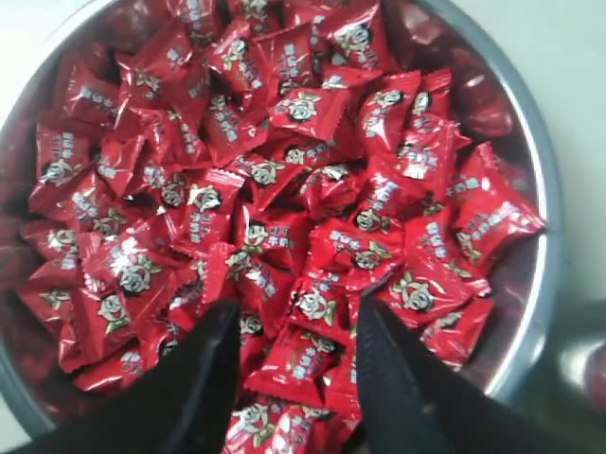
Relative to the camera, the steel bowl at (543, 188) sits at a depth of 0.173 m.
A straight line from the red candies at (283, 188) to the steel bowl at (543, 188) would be 0.102 m long.
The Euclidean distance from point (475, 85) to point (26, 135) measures 0.196 m.
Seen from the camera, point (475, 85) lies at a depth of 0.198 m.
